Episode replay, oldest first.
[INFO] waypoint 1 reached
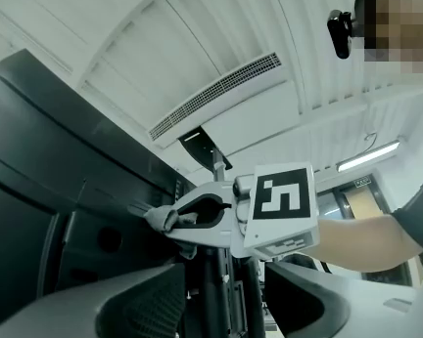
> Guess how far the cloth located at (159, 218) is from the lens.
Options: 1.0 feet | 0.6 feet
0.6 feet
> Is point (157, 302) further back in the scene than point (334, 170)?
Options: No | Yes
No
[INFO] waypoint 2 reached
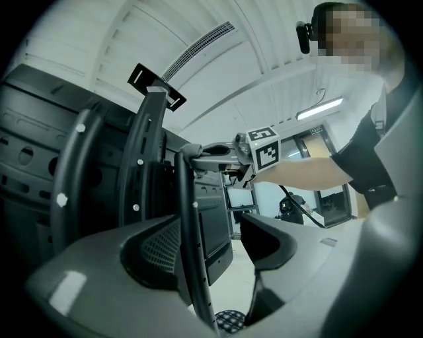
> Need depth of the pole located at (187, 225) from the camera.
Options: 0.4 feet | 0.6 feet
0.6 feet
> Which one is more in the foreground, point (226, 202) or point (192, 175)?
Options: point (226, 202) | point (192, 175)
point (192, 175)
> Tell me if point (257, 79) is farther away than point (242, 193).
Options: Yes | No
No
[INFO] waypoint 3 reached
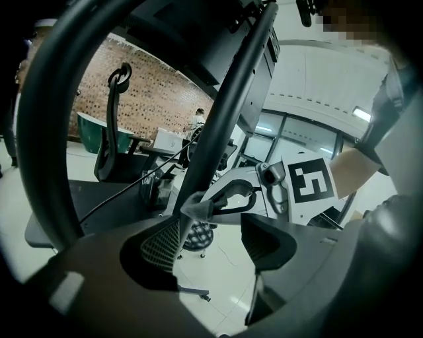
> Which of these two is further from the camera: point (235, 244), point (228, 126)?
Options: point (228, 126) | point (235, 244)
point (235, 244)
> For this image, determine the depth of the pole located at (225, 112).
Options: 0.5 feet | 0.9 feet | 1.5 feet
0.5 feet
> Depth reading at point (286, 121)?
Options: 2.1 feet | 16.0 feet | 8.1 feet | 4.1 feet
8.1 feet
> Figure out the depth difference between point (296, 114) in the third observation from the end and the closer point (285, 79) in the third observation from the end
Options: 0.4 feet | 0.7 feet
0.7 feet
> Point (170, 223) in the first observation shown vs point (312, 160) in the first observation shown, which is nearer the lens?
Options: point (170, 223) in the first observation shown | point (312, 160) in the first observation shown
point (170, 223) in the first observation shown
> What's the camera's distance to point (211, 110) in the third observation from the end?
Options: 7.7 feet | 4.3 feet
4.3 feet
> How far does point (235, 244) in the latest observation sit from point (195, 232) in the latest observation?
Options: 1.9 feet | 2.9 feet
1.9 feet
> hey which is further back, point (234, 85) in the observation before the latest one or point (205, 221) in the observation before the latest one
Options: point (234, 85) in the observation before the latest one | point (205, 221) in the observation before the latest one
point (234, 85) in the observation before the latest one
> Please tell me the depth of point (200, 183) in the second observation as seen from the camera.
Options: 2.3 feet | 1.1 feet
1.1 feet
